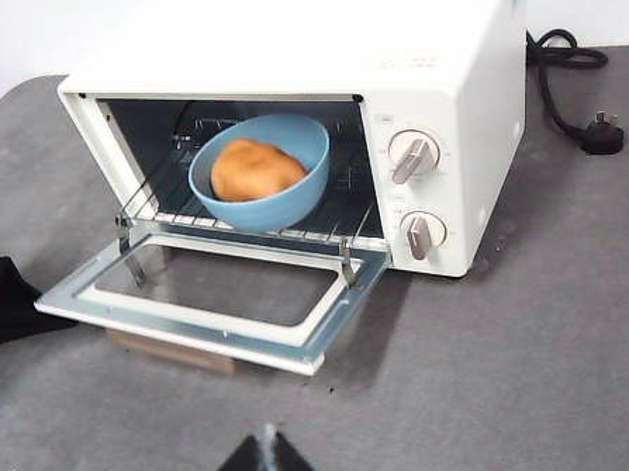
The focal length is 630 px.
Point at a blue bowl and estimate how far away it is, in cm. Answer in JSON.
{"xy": [270, 214], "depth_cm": 50.5}
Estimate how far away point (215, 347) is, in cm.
50.6
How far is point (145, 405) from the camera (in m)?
0.570
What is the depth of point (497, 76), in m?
0.495
